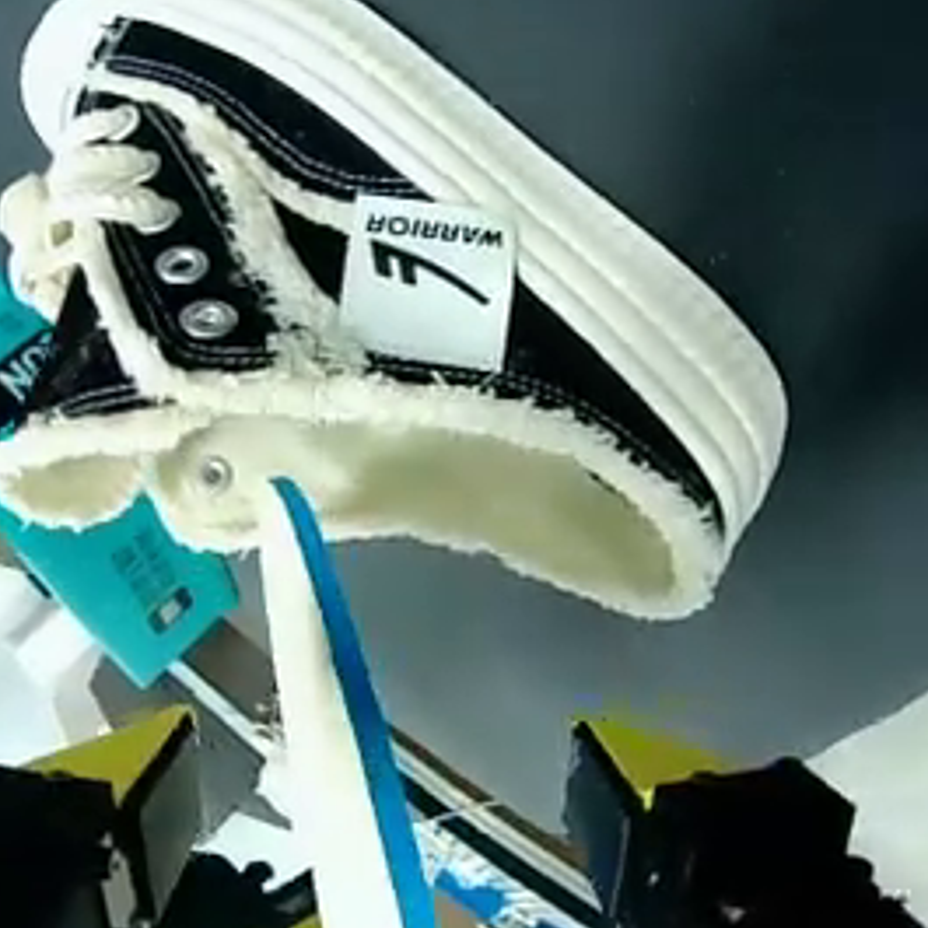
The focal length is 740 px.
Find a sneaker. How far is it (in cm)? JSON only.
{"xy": [309, 271], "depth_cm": 14.7}
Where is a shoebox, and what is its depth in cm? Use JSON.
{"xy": [138, 593], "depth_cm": 58.6}
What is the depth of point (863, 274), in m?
0.125
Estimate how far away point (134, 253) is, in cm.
14.8
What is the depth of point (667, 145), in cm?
14.0
